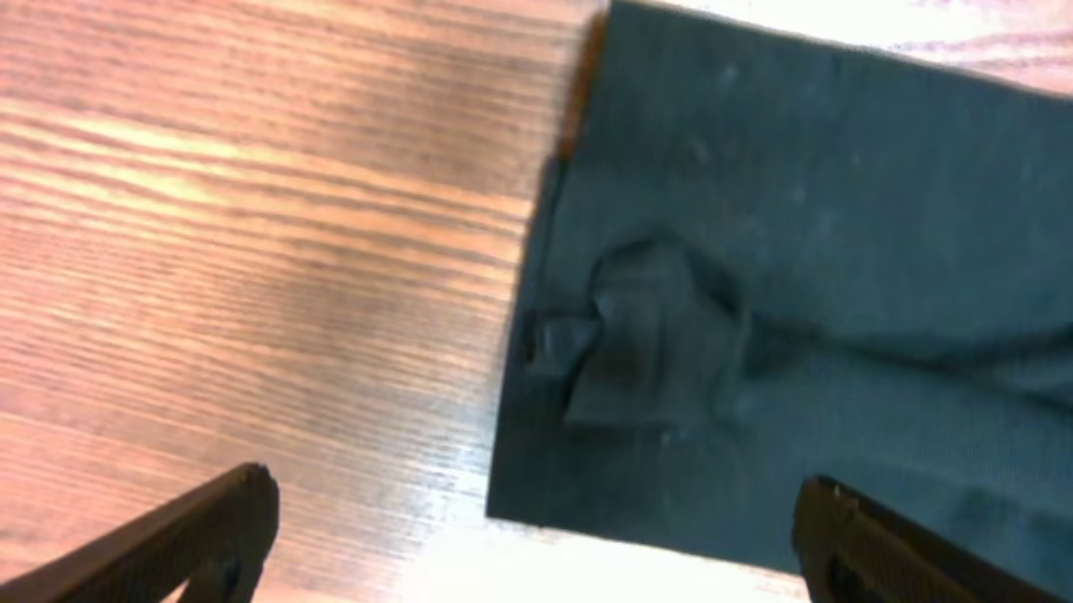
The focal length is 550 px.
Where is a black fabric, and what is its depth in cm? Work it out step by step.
Position in the image: (795, 310)
Edge pixels: (772, 566), (868, 54)
Span in the image = √((868 - 772)² + (566 - 54)²) = 521 px
Real span ≈ 16.2 cm
Depth = focal length · real span / span in the image = 550 · 16.2 / 521 = 17.1 cm
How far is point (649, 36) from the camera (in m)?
0.150
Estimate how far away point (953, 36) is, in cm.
15.3
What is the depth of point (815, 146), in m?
0.153
